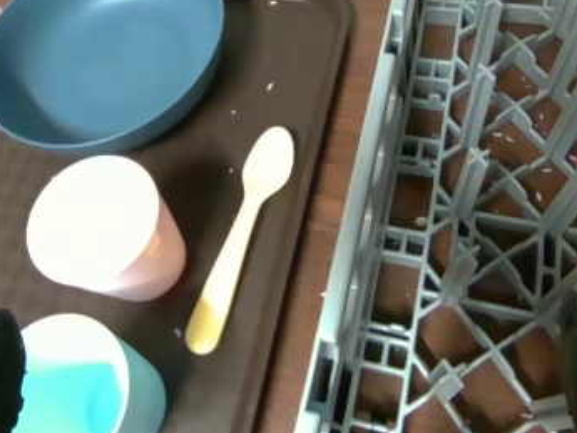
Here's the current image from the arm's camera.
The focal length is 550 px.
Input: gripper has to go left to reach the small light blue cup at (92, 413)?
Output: Yes
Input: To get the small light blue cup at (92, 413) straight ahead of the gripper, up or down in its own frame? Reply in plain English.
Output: In the gripper frame, the vertical direction toward the small light blue cup at (92, 413) is down.
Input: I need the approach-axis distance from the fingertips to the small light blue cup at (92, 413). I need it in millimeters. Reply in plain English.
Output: The fingertips would come level with the small light blue cup at (92, 413) after a forward move of 161 millimeters.
